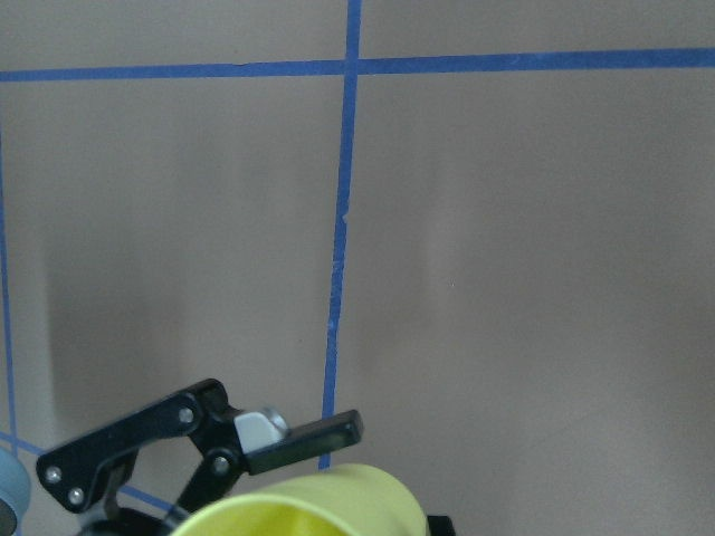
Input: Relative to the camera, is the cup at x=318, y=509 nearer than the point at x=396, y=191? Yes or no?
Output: Yes.
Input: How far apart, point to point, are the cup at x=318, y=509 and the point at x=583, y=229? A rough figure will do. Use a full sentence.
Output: The point at x=583, y=229 lies at a distance from the cup at x=318, y=509 of about 9 inches.
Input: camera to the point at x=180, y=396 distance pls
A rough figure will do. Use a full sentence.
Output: The depth of the point at x=180, y=396 is 9 inches.
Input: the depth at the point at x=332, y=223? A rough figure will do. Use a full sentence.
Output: In camera coordinates, the point at x=332, y=223 has a depth of 15 inches.
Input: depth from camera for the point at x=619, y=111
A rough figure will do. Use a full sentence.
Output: The scene depth at the point at x=619, y=111 is 12 inches.
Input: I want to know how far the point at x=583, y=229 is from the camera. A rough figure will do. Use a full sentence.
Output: Looking through the camera, the point at x=583, y=229 is about 12 inches away.
